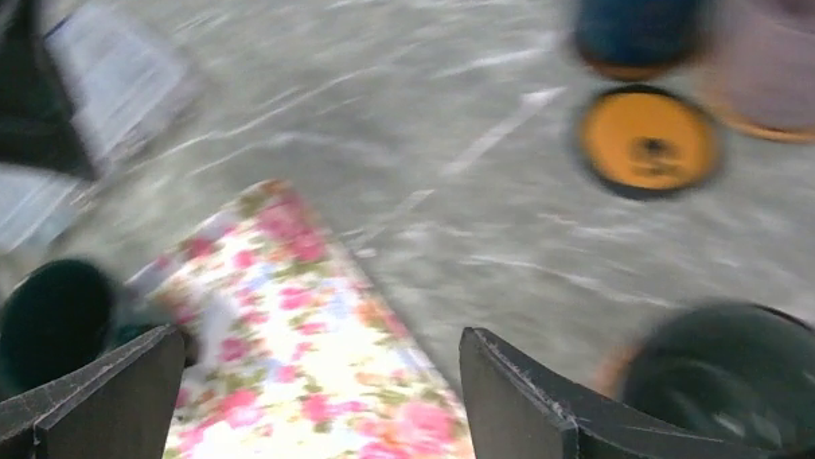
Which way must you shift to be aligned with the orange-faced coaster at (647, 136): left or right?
right
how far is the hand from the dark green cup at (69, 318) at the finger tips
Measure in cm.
approx. 29.2 cm
